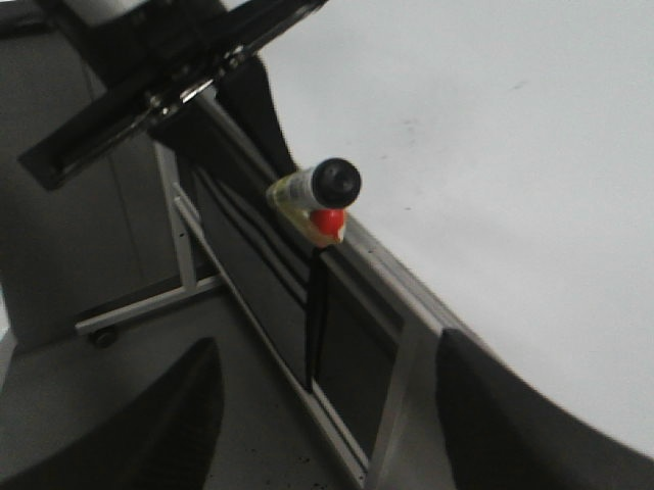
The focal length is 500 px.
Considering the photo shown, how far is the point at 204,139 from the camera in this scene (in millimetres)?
218

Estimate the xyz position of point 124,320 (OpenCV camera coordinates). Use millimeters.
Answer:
(-527, 218, 1279)

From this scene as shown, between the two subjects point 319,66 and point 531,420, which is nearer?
point 531,420

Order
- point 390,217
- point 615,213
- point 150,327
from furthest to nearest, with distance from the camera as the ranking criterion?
point 150,327 → point 390,217 → point 615,213

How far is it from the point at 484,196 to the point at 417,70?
12.8cm

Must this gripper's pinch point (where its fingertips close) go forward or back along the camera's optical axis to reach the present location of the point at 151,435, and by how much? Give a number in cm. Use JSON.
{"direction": "back", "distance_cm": 4.4}

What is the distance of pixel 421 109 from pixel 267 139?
0.194 m

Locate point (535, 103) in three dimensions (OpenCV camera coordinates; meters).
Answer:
(0.136, -0.087, 0.336)

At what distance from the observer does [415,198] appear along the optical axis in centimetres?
36.4

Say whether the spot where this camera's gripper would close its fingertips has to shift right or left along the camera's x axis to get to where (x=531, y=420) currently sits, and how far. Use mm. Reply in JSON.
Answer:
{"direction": "right", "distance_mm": 29}

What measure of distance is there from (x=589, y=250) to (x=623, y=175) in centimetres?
4.9

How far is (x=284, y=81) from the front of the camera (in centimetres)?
48.6

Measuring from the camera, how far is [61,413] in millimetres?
1144

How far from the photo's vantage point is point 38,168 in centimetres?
21.2

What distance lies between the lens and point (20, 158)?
0.690 feet

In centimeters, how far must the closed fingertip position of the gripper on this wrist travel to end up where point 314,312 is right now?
49.6

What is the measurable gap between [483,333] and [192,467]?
247 millimetres

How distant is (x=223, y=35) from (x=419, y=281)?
203 millimetres

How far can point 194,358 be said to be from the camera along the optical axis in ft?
0.321

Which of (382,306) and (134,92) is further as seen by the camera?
(382,306)

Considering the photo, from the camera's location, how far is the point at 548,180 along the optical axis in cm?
31.5

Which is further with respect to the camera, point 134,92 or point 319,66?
point 319,66

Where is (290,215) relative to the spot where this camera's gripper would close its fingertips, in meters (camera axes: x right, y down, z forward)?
(-0.018, -0.040, 0.094)

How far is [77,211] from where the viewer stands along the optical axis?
3.392 ft

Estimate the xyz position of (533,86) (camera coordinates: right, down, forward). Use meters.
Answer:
(0.137, -0.100, 0.340)

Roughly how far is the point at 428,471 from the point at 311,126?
34.6 cm

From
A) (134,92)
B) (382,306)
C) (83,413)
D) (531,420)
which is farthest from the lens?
(83,413)
